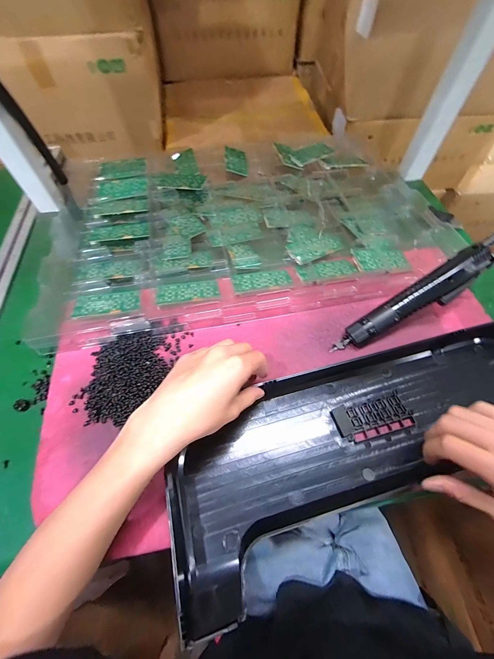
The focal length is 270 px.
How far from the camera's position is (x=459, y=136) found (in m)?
1.006

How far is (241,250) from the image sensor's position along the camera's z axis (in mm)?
467

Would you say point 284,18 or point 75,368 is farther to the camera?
point 284,18

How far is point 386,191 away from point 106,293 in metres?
0.544

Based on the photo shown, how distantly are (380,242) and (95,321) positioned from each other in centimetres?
47.6

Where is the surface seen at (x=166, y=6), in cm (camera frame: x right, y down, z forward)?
(-27.6, -111.0, 93.9)

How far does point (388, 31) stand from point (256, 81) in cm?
57.4

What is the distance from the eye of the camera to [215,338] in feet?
1.267

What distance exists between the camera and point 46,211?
525 mm

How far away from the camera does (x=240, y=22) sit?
1022mm

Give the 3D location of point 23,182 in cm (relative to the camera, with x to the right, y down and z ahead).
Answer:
(-38.8, -25.6, 47.6)

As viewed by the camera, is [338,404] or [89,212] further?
[89,212]

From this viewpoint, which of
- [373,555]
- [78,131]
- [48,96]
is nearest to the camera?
[373,555]

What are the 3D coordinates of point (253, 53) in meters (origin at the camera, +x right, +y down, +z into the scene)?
(0.027, -1.112, 1.102)

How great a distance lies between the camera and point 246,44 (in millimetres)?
1076

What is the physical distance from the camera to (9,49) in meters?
0.625

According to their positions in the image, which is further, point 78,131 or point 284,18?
point 284,18

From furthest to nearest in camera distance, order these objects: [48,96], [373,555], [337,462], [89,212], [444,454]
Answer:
[48,96] > [89,212] > [373,555] > [337,462] > [444,454]

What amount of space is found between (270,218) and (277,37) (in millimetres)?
1120

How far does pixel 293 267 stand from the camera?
44.8 centimetres

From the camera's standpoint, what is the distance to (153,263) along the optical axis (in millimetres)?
441

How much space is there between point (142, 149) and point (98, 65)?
0.193 metres

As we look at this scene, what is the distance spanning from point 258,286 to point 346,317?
5.48 inches
